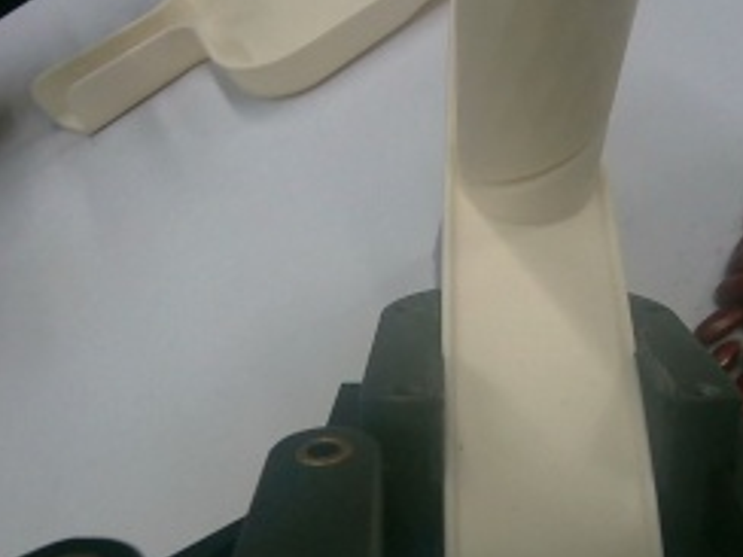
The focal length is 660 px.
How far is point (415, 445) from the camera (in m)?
0.080
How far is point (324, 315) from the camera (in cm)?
21.4
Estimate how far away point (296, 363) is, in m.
0.207
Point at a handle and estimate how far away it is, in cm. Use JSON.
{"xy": [92, 86], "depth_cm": 29.8}
